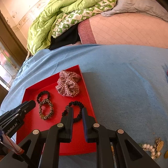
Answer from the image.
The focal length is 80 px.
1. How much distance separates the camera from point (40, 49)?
49.4 cm or so.
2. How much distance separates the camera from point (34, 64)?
42.0 cm or so.
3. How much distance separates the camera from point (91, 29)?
37.4 cm or so.
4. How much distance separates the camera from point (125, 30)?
30.6 cm or so.
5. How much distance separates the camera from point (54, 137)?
5.5 cm or so.
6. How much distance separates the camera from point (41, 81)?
25.9 cm or so.
